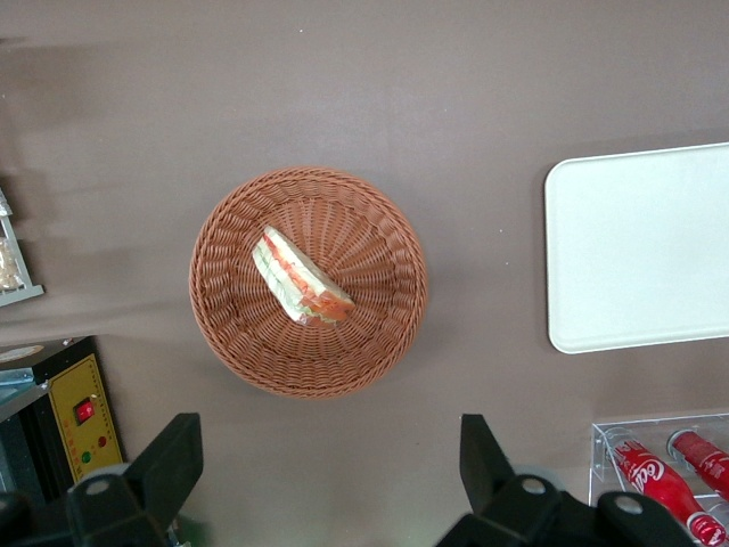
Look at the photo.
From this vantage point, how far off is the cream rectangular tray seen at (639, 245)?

Maybe 59.3 cm.

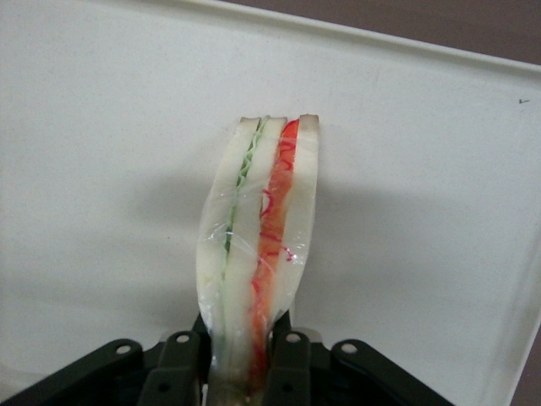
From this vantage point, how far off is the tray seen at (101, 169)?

Maybe 19.4 cm.

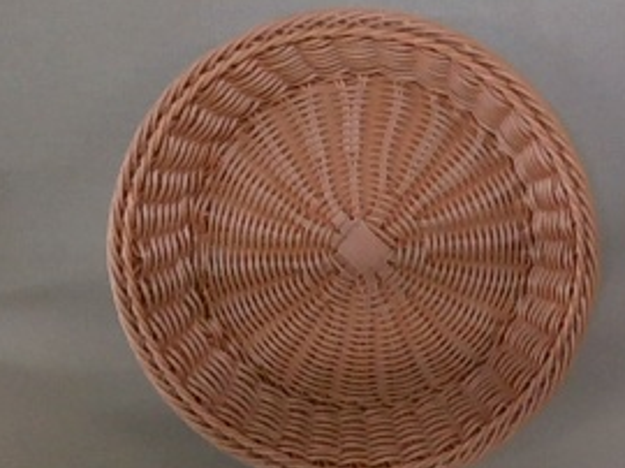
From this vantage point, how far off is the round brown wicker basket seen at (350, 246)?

Maybe 59.1 cm.

